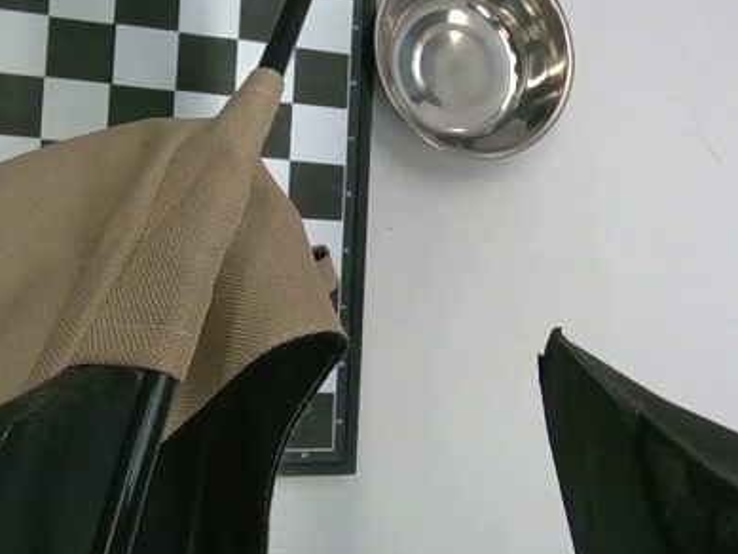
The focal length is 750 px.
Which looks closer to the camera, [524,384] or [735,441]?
[735,441]

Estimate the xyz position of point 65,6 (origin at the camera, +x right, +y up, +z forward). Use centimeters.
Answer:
(-17.5, 15.6, 42.4)

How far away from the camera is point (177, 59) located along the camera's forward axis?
0.44 meters

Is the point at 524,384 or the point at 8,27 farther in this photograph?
the point at 524,384

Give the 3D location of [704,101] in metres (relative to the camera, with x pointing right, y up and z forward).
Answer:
(0.260, 0.136, 0.571)

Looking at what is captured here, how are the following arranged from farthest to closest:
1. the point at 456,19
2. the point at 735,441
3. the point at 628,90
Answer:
the point at 628,90
the point at 456,19
the point at 735,441

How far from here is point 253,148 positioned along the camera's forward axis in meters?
0.16

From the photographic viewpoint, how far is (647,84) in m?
0.56

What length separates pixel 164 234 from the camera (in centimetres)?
14.9

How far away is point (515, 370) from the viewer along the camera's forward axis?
0.52 m

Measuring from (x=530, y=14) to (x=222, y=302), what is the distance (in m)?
0.41

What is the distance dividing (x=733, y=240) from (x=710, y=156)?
6.7 cm

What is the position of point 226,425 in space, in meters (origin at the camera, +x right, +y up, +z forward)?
(-0.033, -0.035, 0.174)

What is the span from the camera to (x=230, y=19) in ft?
1.48

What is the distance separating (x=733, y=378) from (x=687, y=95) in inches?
8.70

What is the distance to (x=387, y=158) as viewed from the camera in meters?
0.50

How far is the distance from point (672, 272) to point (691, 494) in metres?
0.52

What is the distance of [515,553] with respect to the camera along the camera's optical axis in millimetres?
520

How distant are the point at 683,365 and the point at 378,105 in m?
0.30

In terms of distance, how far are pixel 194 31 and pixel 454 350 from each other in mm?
264

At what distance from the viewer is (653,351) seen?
1.818ft

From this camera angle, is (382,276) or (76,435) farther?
(382,276)

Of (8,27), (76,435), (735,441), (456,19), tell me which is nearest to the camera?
(735,441)
